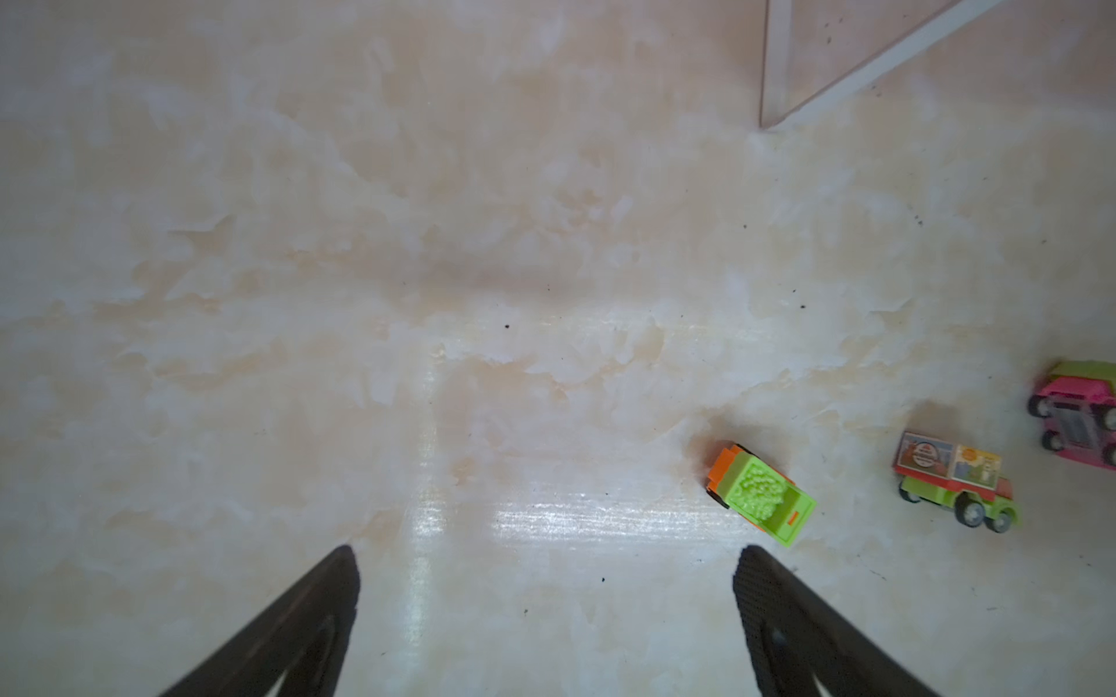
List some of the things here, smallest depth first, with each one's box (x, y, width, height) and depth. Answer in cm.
- green orange toy truck: [707, 444, 108, 103]; 18.5 cm
- green orange toy truck: [893, 432, 126, 101]; 19.9 cm

